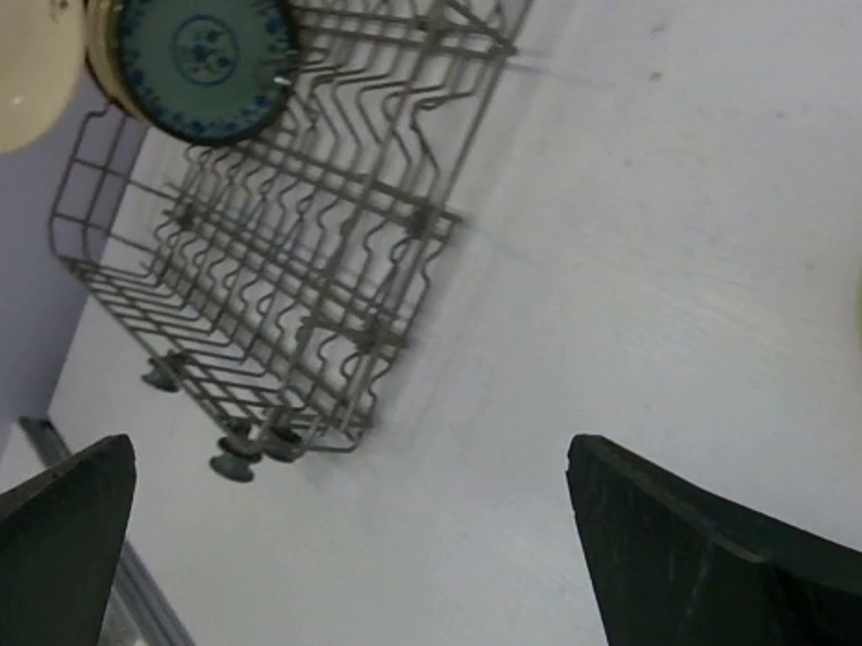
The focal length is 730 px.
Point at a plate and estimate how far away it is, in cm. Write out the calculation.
Position in the image: (206, 28)
Opposite edges: (111, 44), (298, 44)
Apparent span = 298 - 111 = 187 px
Actual span ~ 14.7 cm
Distance from the camera = focal length * actual span / apparent span = 730 * 14.7 / 187 = 57.4 cm
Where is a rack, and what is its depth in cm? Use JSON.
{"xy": [267, 267], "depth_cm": 58.6}
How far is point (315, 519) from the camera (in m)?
0.499
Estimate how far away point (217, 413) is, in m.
0.455
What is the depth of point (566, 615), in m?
0.359
